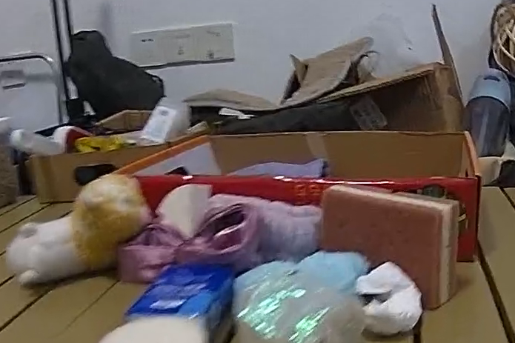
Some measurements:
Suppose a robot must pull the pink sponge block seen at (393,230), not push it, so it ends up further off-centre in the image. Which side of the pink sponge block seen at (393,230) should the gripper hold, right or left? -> right
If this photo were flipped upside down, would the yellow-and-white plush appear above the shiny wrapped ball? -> no
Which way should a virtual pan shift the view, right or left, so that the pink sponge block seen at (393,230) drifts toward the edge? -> left
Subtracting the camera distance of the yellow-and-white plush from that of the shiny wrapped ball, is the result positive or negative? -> negative
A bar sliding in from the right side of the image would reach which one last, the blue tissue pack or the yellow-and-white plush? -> the yellow-and-white plush
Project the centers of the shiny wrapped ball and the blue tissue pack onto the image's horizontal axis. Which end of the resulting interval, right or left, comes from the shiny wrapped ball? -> right
